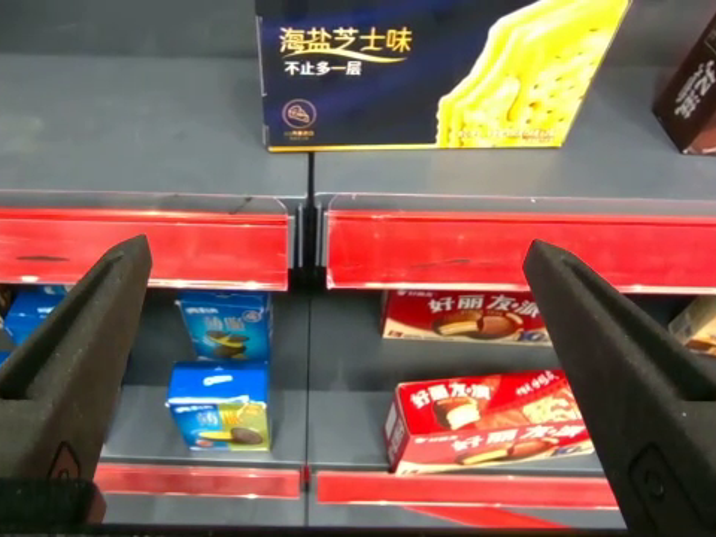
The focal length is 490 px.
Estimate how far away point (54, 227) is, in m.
0.25
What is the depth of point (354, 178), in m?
0.26
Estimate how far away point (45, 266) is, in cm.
25.9
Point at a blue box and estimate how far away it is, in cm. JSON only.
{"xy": [227, 315], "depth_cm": 57.6}
